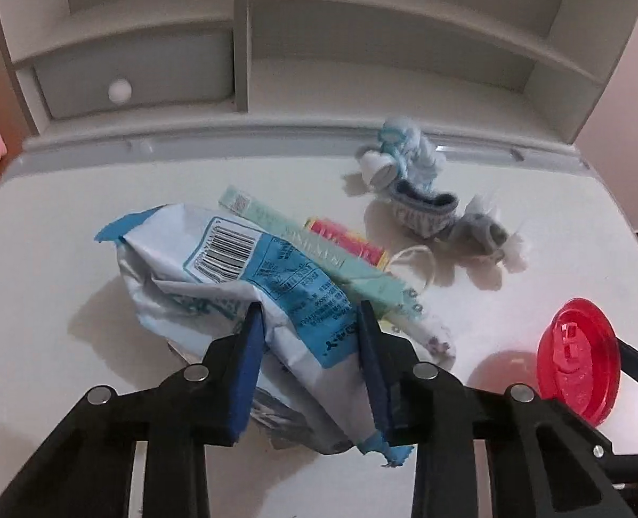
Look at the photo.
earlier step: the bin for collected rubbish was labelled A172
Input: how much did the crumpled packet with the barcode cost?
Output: i can't tell what it cost from the photo.
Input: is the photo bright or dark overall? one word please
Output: bright
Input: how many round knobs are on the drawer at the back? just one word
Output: one
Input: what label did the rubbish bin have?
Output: the rubbish bin was labelled A172.
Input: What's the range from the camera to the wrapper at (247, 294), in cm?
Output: 12
